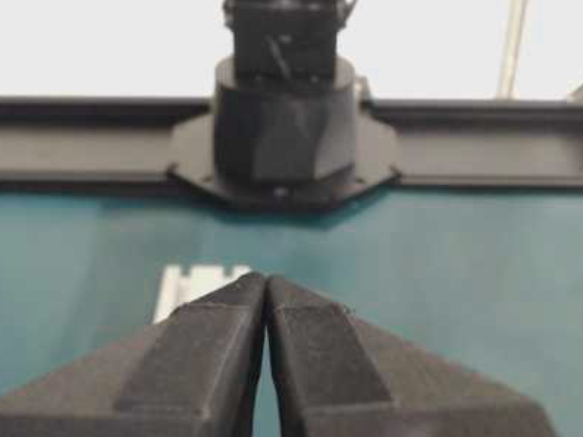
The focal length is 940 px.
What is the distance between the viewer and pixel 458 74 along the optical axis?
1.307 meters

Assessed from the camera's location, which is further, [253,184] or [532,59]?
[532,59]

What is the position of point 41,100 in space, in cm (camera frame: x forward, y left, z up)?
(97.7, 26.0, 12.3)

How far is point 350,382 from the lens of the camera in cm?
10.6

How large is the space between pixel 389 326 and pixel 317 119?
214mm

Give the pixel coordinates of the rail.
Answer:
(191, 288)

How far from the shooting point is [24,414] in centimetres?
9.6

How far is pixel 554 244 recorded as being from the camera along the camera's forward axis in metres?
0.776

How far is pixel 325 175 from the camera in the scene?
83.4 centimetres

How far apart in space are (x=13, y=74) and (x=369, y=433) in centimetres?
125.5

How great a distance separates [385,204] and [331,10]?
0.590 ft

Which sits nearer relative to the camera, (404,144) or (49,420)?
(49,420)

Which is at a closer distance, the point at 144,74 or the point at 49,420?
the point at 49,420

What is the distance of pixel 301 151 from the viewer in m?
0.808

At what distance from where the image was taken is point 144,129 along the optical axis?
3.171 ft

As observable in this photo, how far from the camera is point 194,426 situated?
94 millimetres

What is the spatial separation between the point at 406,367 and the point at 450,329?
56.8 centimetres

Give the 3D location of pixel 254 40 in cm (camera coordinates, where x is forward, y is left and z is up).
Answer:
(76.8, 3.0, 14.6)
